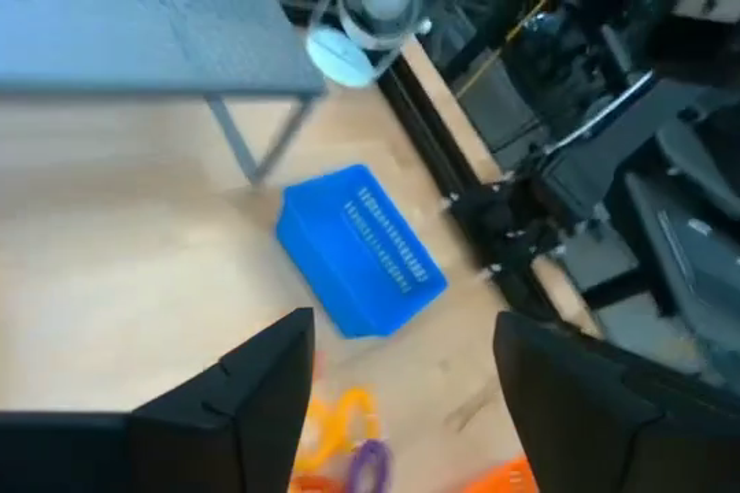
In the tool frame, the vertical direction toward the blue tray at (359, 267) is down.
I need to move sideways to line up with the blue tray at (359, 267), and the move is 0.012 m left.
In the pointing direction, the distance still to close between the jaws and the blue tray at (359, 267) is 0.377 m.
